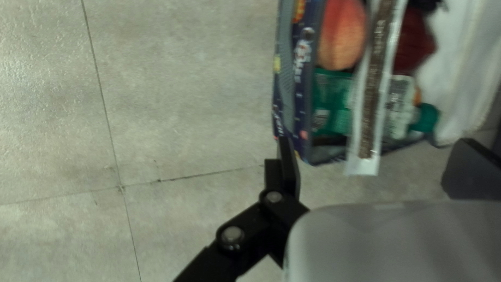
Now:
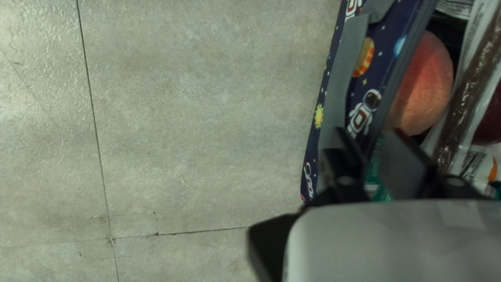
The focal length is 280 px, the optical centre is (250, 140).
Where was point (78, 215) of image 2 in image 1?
[92, 166]
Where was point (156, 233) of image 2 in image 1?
[158, 180]
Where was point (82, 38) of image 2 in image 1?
[84, 13]
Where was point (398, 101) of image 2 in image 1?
[328, 35]
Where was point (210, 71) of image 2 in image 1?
[187, 34]
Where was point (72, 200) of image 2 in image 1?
[86, 153]
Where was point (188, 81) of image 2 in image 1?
[171, 43]
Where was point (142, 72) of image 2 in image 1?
[134, 38]
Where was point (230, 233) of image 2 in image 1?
[220, 176]
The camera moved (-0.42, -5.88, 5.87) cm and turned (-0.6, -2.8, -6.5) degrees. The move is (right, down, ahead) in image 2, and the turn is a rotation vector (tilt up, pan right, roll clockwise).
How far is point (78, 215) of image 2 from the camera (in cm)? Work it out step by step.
Match in image 1: (92, 166)
Lens distortion: small
Corrected for the turn = (92, 166) rotated by (0.6, 2.8, 6.5) degrees = (108, 146)
Shift in y = 146 − 215 = -69 px
Pixels from centre = 146 − 140 = 6 px
Depth = (focal length × move down − pixels from centre × move ahead) / shift = (280 × (-5.88) − 6 × 5.87) / (-69) = (-1646.4 − 35.22) / (-69) = -1681.62 / (-69) = 24.4 cm
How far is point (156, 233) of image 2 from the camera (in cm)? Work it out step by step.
Match in image 1: (158, 180)
Lens distortion: small
Corrected for the turn = (158, 180) rotated by (0.6, 2.8, 6.5) degrees = (169, 167)
Shift in y = 167 − 233 = -66 px
Pixels from centre = 167 − 140 = 27 px
Depth = (focal length × move down − pixels from centre × move ahead) / shift = (280 × (-5.88) − 27 × 5.87) / (-66) = (-1646.4 − 158.49) / (-66) = -1804.89 / (-66) = 27.3 cm
